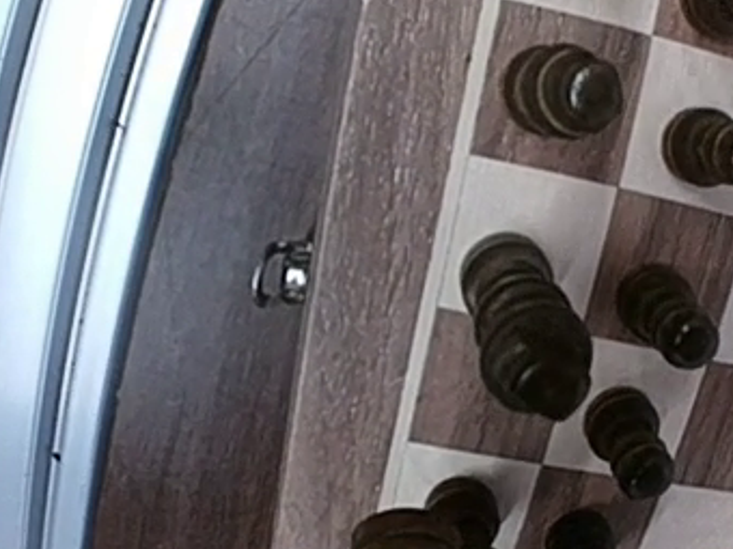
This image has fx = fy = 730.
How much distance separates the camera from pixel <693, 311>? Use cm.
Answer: Pixel <693, 311> sits about 11.6 cm away.
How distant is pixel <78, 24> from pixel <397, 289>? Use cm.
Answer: It comes to 9.7 cm.
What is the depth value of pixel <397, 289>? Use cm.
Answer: The depth is 14.4 cm.
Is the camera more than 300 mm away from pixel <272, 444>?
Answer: no
